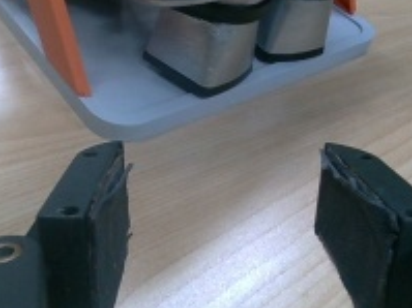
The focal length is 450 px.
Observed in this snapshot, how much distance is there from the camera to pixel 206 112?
258 mm

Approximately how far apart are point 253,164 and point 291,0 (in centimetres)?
10.0

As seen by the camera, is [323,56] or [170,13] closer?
[170,13]

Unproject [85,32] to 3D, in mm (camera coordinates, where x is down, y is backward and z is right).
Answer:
(-74, -278, -73)

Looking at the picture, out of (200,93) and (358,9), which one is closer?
(200,93)

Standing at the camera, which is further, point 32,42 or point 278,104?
point 278,104

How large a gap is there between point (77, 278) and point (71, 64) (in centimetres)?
16.9

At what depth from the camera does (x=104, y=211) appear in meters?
0.08

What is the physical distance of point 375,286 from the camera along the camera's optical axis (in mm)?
83

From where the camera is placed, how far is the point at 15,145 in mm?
216

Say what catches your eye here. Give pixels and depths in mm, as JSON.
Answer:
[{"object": "sandals", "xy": [211, 9], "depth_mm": 224}]

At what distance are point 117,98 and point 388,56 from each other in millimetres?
222

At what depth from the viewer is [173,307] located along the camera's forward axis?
0.578 feet

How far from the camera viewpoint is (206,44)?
23.7 centimetres

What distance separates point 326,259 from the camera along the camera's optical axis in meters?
0.21

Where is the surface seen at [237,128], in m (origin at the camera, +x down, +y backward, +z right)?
(-0.014, -0.258, 0.018)

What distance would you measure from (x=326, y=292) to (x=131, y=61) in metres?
0.17

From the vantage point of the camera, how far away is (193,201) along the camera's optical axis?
0.707ft
